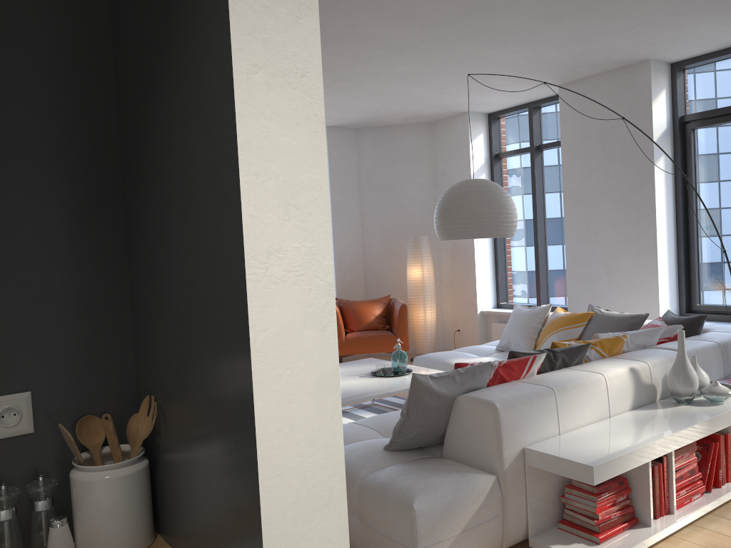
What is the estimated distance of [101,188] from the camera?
1360 millimetres

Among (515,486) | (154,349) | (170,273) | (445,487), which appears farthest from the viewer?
(515,486)

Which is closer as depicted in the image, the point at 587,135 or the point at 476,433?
the point at 476,433

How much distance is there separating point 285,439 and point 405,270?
734 cm

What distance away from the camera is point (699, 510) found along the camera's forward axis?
10.1 feet

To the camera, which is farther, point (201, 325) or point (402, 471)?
point (402, 471)

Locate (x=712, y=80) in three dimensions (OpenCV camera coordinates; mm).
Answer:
(3144, -1748, 5731)

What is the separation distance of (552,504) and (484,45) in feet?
11.7

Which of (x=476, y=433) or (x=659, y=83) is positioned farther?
(x=659, y=83)

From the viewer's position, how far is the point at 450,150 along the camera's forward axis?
786 cm

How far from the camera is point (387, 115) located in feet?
24.7

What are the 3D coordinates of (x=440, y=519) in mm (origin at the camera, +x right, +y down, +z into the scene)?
(307, 1002, 2578)

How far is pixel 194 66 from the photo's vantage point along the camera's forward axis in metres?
1.01

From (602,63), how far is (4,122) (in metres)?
5.60

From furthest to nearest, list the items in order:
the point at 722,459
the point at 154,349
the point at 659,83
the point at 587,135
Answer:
1. the point at 587,135
2. the point at 659,83
3. the point at 722,459
4. the point at 154,349

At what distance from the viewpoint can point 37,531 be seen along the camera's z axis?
1241mm

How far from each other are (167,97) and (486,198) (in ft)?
11.2

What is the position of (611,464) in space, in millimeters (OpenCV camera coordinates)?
(1033, 802, 2659)

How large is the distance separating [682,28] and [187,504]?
205 inches

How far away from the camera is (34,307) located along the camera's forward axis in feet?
4.22

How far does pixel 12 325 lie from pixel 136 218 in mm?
320

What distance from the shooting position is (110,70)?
54.0 inches

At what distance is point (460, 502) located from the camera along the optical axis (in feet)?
8.70
